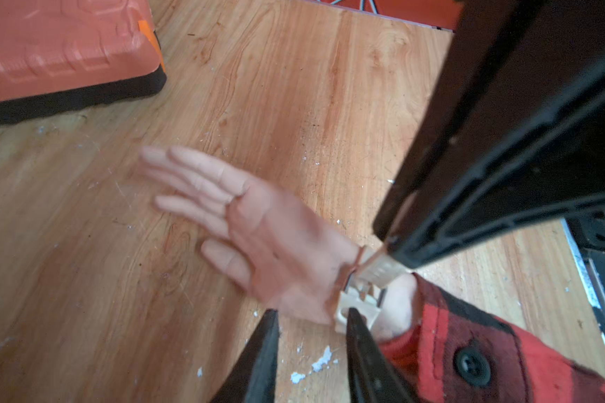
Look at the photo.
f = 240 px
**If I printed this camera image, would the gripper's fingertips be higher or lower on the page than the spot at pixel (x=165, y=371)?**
higher

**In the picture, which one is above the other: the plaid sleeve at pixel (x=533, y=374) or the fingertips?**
the fingertips

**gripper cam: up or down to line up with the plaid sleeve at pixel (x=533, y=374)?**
down

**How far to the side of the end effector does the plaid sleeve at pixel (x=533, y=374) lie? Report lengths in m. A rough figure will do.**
0.11 meters right

